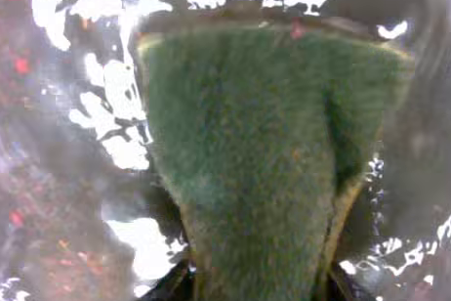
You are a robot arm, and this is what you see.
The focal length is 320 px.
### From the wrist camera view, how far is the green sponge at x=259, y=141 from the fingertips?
4.3 cm

